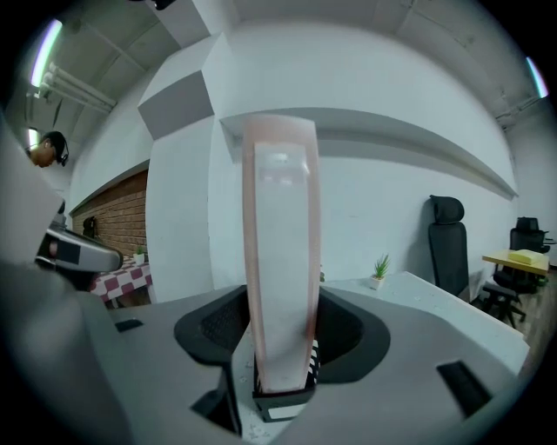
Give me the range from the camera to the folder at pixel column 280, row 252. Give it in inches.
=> From the viewpoint of this photo, the folder at pixel column 280, row 252 is 2.7 inches away.
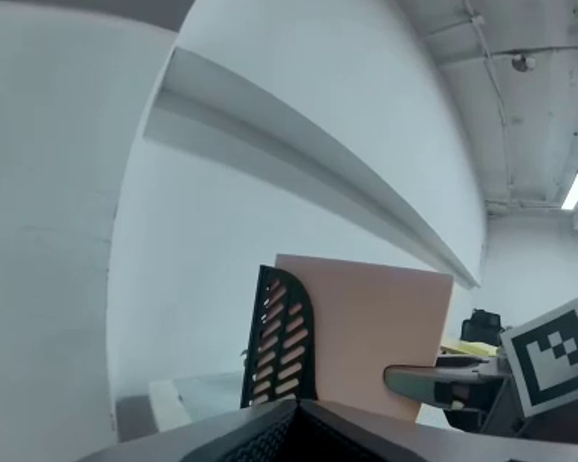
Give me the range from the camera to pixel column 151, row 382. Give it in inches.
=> From the viewpoint of this photo, pixel column 151, row 382 is 15.9 inches away.
